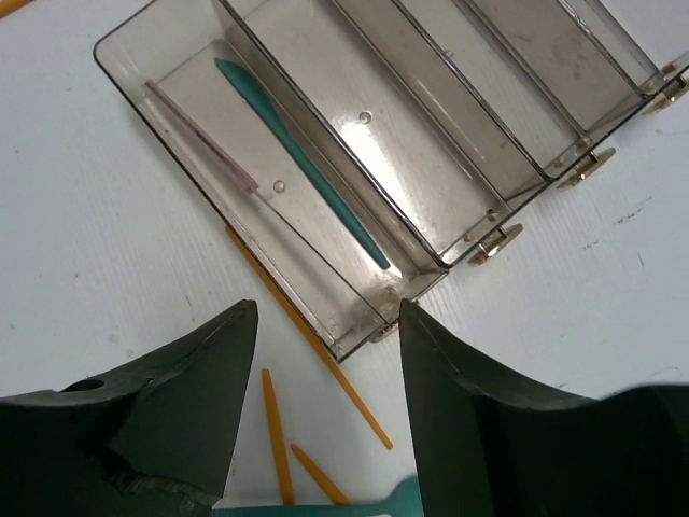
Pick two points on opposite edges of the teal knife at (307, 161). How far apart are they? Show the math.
Real size ≈ 18.3 cm
Opposite edges: (226, 60), (389, 263)
Size in pixels = √((389 − 226)² + (263 − 60)²) = 260 px
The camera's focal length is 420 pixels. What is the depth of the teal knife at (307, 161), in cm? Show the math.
Distance from the camera = focal length × real size / size in pixels = 420 × 18.3 / 260 = 29.6 cm
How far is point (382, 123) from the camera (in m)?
0.300
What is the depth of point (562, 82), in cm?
28.9
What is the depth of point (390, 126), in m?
0.300
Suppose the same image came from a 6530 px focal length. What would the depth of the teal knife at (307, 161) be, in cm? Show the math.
Distance from the camera = focal length × real size / size in pixels = 6530 × 18.3 / 260 = 459.6 cm
